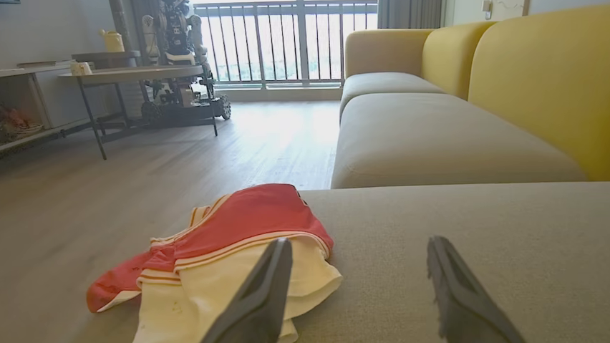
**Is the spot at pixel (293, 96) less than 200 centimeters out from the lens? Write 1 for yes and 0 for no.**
0

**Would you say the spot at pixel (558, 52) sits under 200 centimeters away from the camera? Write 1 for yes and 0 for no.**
1

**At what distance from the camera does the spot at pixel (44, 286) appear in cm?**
107.8 centimeters.

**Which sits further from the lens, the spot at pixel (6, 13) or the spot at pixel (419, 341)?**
The spot at pixel (6, 13).

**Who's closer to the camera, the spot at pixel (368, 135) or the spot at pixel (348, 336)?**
The spot at pixel (348, 336).

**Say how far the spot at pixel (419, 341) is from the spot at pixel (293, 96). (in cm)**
397.6 centimeters.

